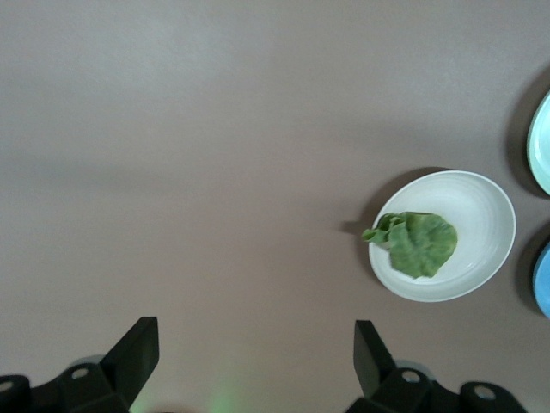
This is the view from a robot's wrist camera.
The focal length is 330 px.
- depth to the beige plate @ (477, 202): 0.45 m.
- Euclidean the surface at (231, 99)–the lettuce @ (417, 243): 0.32 m.
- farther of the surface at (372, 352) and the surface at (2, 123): The surface at (2, 123).
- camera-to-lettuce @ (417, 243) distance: 0.47 m.
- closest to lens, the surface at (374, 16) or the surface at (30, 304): The surface at (374, 16).
